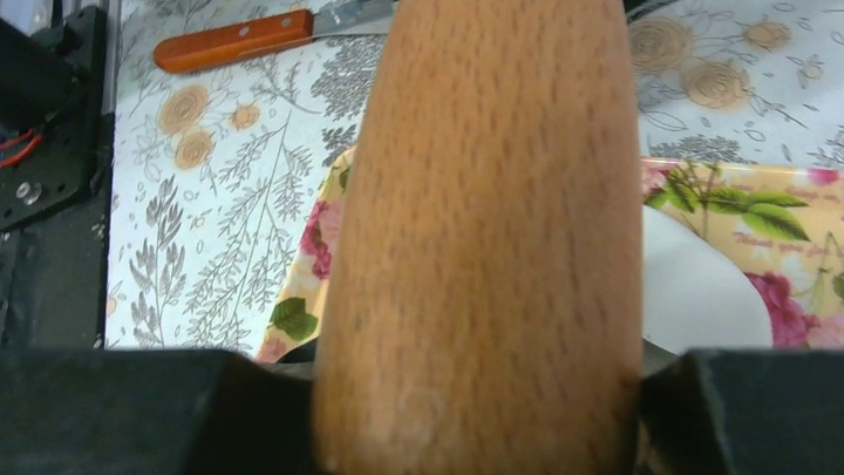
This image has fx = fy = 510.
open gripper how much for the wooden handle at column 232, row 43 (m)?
The width of the wooden handle at column 232, row 43 is 0.025 m.
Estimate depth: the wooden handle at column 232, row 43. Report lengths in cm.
The wooden handle at column 232, row 43 has a depth from the camera of 33.5 cm.
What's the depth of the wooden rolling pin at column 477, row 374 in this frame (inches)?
The estimated depth of the wooden rolling pin at column 477, row 374 from the camera is 1.7 in.
